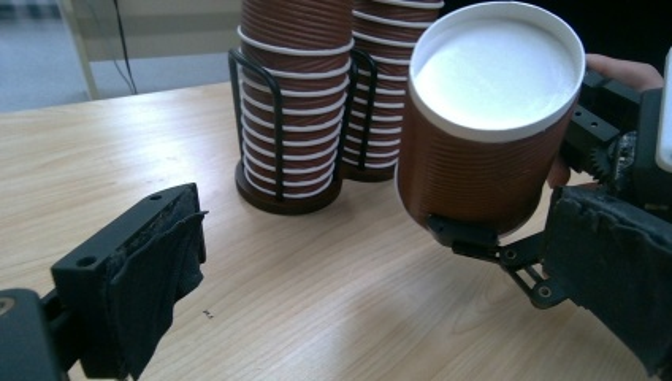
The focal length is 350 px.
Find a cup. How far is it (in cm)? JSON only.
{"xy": [498, 59], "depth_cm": 14.4}
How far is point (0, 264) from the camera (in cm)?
23.8
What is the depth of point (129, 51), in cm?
141.1
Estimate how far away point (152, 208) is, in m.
0.074
